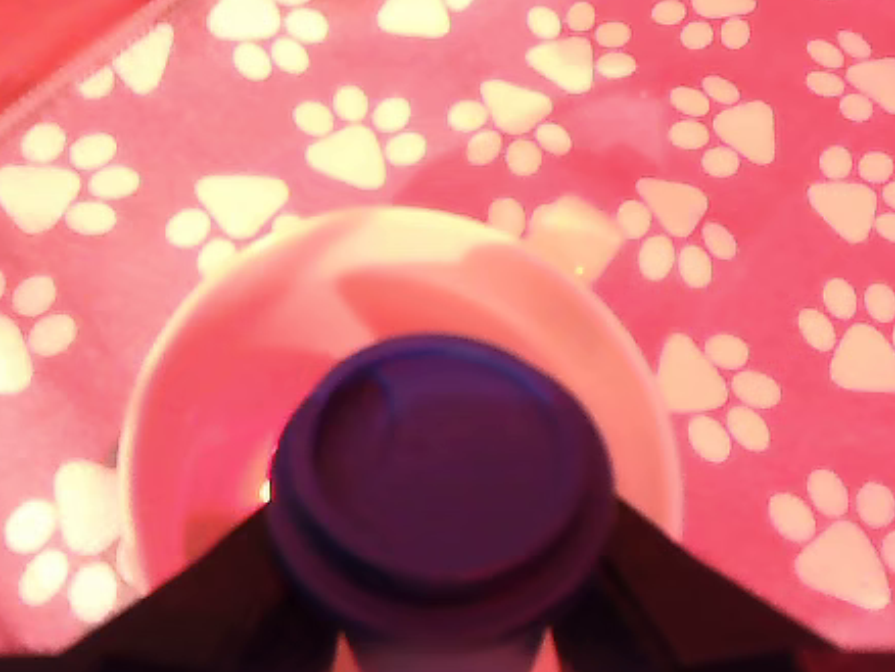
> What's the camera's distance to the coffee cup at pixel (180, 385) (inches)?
Around 5.5 in.
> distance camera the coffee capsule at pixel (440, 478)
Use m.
Roughly 0.085 m from the viewpoint.
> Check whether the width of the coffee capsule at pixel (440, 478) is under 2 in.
yes
